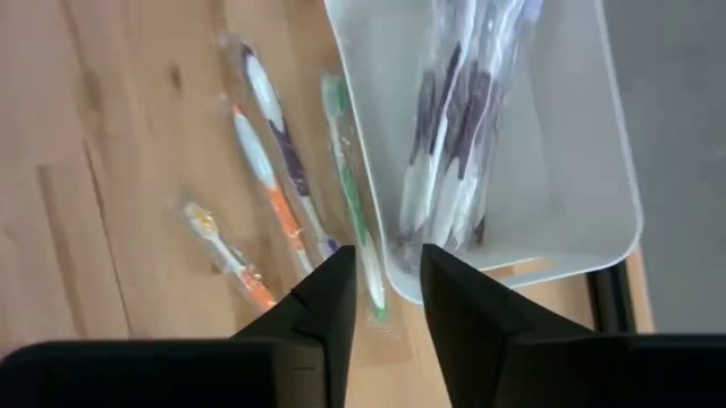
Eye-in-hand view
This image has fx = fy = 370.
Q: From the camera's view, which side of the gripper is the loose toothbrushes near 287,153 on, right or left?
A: left
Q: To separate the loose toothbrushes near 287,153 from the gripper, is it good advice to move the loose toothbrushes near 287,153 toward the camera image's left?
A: yes
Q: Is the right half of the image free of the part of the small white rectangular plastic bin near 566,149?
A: no
